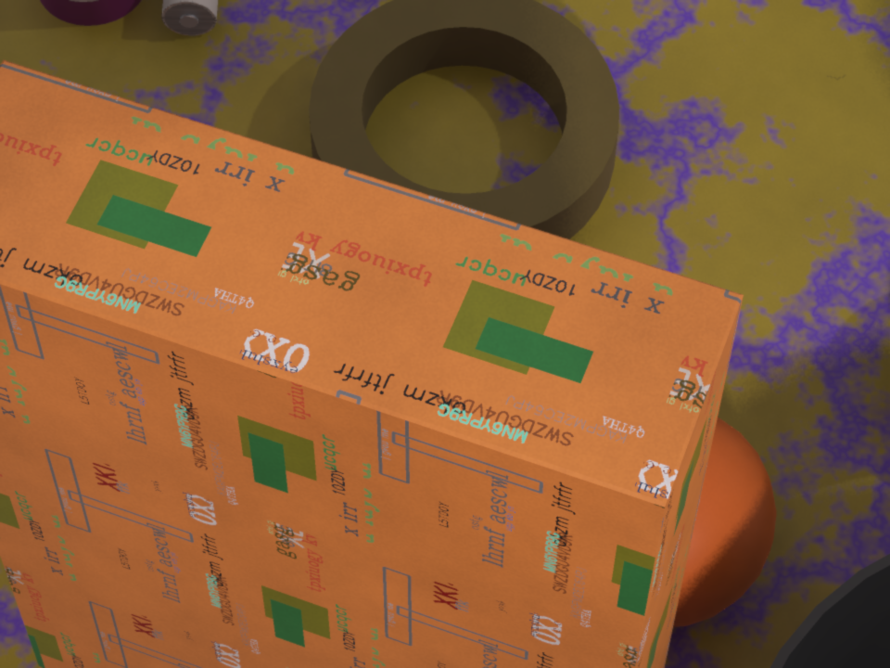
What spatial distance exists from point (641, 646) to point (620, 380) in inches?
3.51

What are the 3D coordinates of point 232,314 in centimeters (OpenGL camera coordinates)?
(-4.9, 0.5, -55.2)

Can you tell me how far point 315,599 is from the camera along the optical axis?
644mm

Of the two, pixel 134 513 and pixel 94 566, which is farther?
pixel 94 566

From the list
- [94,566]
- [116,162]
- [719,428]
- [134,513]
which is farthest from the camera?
[719,428]

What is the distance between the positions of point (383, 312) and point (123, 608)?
189 millimetres

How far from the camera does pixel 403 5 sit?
91.7cm

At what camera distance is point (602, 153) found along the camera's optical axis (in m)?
0.882

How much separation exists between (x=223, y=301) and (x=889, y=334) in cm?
38.1

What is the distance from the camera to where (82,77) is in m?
0.928

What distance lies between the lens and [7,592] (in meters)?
0.817

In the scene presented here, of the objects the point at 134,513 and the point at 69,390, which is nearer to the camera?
the point at 69,390

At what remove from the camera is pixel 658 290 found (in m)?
0.556

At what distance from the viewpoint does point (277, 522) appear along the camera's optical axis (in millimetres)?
612

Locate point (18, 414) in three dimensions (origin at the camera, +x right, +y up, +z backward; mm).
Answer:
(-109, -20, -615)

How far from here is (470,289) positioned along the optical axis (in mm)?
556

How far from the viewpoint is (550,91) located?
915 millimetres

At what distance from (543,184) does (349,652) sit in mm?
260

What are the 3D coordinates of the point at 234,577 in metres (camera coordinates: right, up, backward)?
(-0.057, -0.066, -0.652)

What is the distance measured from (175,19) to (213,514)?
1.159 feet

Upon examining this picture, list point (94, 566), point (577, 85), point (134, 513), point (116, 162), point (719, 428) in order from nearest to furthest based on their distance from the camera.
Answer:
point (116, 162) < point (134, 513) < point (94, 566) < point (719, 428) < point (577, 85)

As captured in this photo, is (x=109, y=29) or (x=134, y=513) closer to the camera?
(x=134, y=513)

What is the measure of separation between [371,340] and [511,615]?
0.096 m
